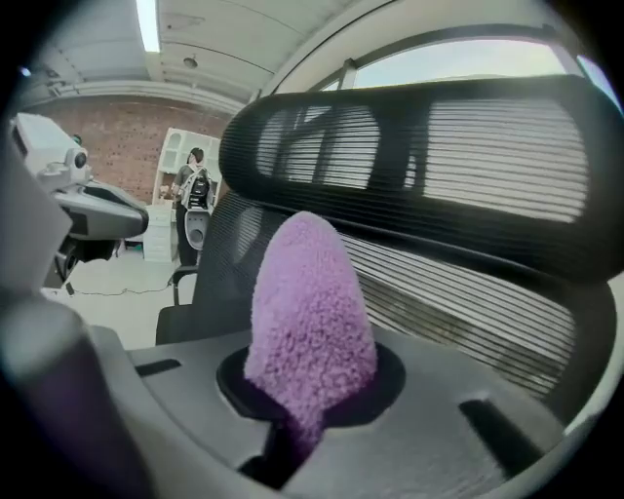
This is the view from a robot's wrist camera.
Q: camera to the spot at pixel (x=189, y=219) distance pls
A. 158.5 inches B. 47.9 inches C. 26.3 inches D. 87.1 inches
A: B
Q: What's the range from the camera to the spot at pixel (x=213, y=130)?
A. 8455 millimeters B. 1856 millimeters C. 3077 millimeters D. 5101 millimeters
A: B
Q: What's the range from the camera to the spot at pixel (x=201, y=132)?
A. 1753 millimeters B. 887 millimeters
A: A
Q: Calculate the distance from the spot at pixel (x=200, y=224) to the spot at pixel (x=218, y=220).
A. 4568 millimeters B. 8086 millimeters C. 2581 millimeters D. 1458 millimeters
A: D
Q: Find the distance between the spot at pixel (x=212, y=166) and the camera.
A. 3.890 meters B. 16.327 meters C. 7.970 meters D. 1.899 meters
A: D
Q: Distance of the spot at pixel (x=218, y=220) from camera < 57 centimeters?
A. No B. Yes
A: B
